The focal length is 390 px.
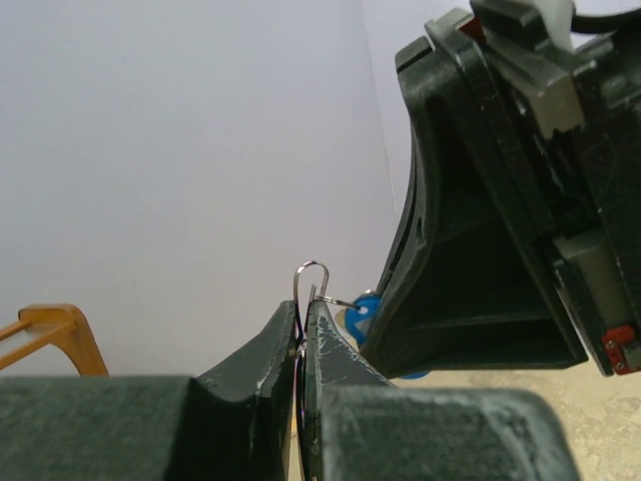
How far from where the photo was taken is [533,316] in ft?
0.37

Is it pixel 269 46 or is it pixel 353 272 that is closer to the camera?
pixel 269 46

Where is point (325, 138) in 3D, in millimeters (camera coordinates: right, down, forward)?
(-1, -218, 808)

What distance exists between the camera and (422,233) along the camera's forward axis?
0.11 meters

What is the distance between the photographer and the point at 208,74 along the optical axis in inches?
25.65

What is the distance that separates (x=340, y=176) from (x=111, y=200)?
0.45m

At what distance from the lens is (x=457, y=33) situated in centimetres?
8.8

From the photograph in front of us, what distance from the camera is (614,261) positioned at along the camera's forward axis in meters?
0.09

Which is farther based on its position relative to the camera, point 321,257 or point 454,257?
point 321,257

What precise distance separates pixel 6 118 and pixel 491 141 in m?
0.63

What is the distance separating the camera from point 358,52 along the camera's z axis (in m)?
0.84

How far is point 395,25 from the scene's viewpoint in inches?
31.13

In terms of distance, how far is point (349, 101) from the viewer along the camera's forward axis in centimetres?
83.5

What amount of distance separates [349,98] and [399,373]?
30.43 inches

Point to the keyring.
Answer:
(310, 273)

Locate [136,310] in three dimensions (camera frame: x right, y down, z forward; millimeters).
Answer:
(-304, 106, 622)

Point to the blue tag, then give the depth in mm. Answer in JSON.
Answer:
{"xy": [362, 321], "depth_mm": 149}

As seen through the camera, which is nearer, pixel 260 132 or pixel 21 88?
pixel 21 88

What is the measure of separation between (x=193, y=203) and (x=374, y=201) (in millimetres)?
420
